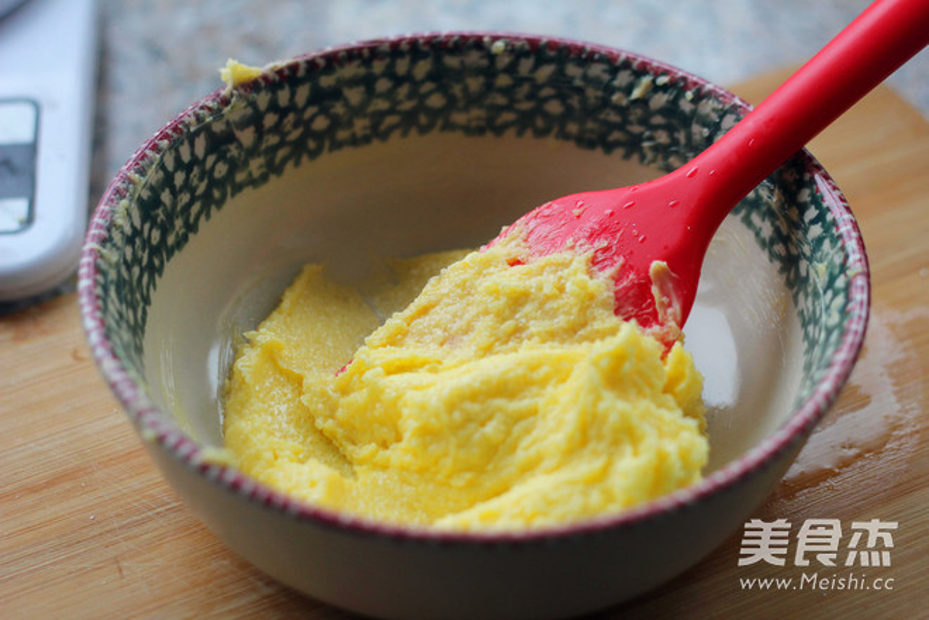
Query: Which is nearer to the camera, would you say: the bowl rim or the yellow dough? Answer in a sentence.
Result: Of the bowl rim and the yellow dough, the shallower in depth is the bowl rim.
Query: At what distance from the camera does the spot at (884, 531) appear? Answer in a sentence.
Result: The range from the camera to the spot at (884, 531) is 34.9 centimeters.
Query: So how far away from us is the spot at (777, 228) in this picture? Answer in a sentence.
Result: The camera sees the spot at (777, 228) at a depth of 36.7 centimeters.
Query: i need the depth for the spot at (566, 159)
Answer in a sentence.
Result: Seen from the camera, the spot at (566, 159) lies at a depth of 40.7 centimeters.
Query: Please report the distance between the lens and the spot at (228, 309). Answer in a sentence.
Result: The distance from the camera to the spot at (228, 309) is 38.7 centimeters.
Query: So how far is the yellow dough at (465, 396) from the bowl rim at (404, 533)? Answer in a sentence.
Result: Going straight from the yellow dough at (465, 396) to the bowl rim at (404, 533) covers 5.9 centimeters.
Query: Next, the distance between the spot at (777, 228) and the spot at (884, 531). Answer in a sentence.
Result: Going straight from the spot at (777, 228) to the spot at (884, 531) covers 8.0 centimeters.
